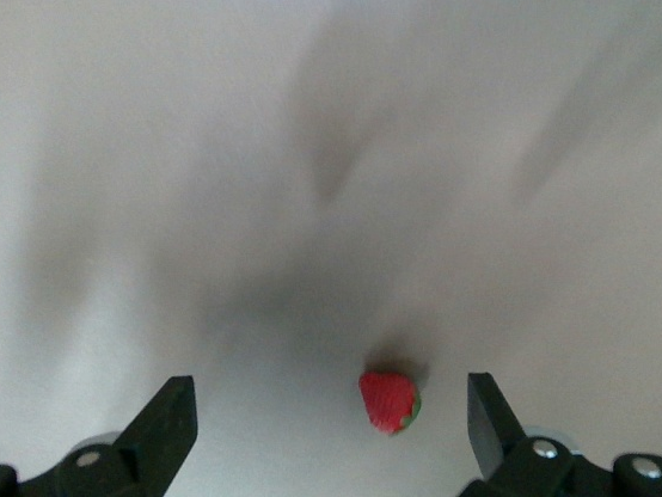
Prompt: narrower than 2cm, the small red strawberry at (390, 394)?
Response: no

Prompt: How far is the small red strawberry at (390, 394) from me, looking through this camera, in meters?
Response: 0.253m.

